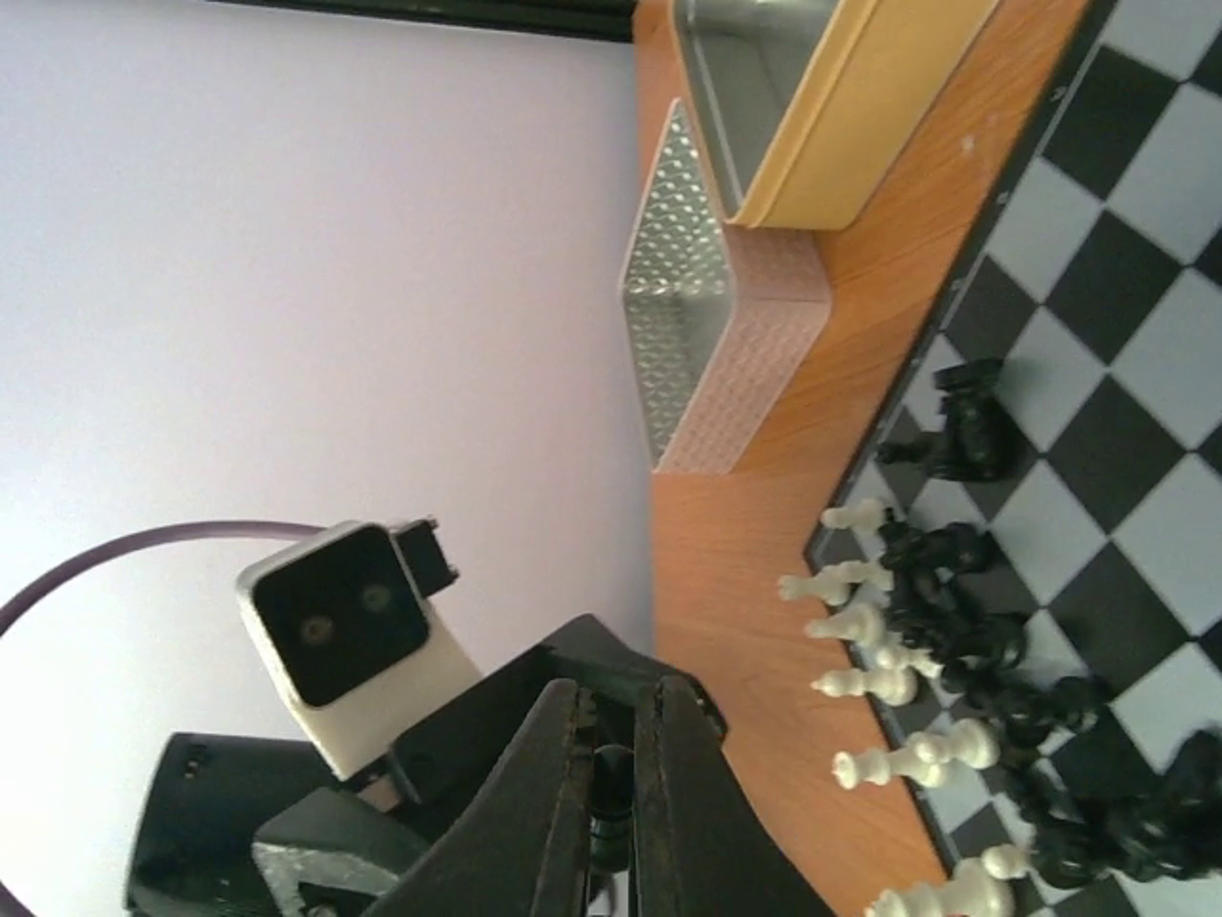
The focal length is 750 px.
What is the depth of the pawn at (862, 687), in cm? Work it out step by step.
Actual span ≈ 3.8 cm
Endpoints: (814, 687), (915, 687)
Span in pixels = 915 − 814 = 101 px
Distance from the camera = focal length × actual span / span in pixels = 750 × 3.8 / 101 = 28.2 cm
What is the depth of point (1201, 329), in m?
0.175
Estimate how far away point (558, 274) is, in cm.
73.0
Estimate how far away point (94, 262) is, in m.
0.642
